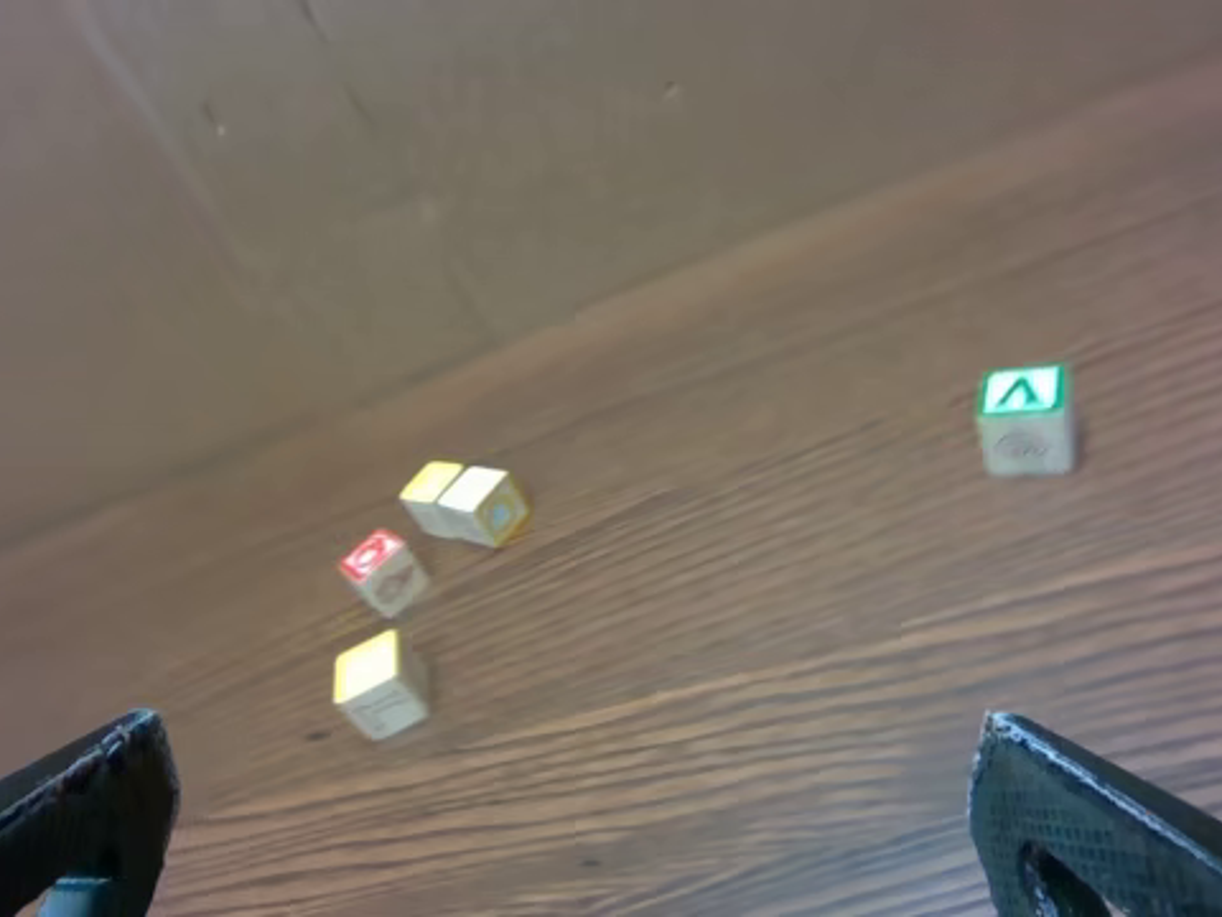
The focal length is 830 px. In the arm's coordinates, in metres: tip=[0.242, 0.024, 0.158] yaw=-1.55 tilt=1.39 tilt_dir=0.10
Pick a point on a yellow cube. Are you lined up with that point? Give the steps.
Yellow cube: at (380, 686)
Where the gripper would land if it went straight down: below the picture
Gap right in the picture ≈ -0.156 m
Gap up in the picture ≈ 0.168 m
Picture right, in the arm's axes = (cos(yaw), sin(yaw)) = (cos(-1.55), sin(-1.55)) = (0.021, -1.000)
Picture up, in the arm's axes = (-sin(yaw), cos(yaw)) = (1.000, 0.021)
Move = gap right × picture right + gap up × picture up = -0.156 × (0.021, -1.000) + 0.168 × (1.000, 0.021) = (0.165, 0.160) m
Goal = tip + move = (0.242, 0.024) + (0.165, 0.160) = (0.407, 0.184) m
Distance to move = √(0.165² + 0.160²) = 0.230 m
Lined up (within 0.02 m)? 0.230 ≥ 0.02, so no
